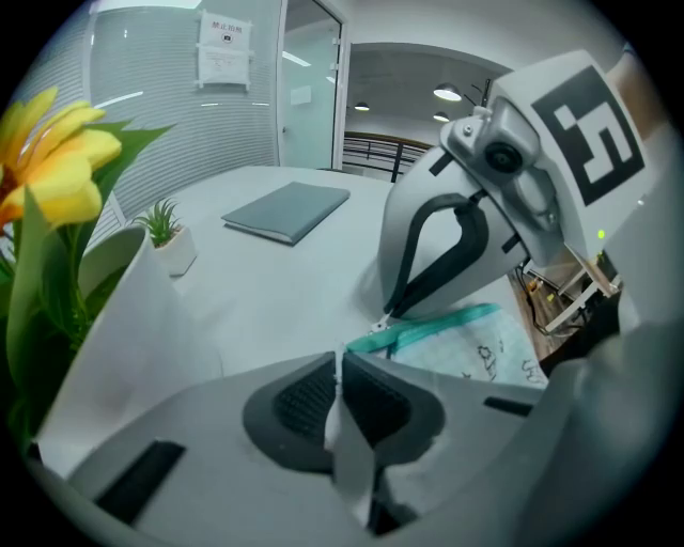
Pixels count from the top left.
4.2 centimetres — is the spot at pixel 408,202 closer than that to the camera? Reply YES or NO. NO
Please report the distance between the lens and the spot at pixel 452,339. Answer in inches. about 4 inches
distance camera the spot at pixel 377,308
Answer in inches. about 6 inches
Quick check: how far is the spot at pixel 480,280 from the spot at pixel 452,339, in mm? about 45 millimetres
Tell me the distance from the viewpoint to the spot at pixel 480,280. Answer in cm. about 8 centimetres
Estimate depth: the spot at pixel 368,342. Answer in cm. about 11 centimetres
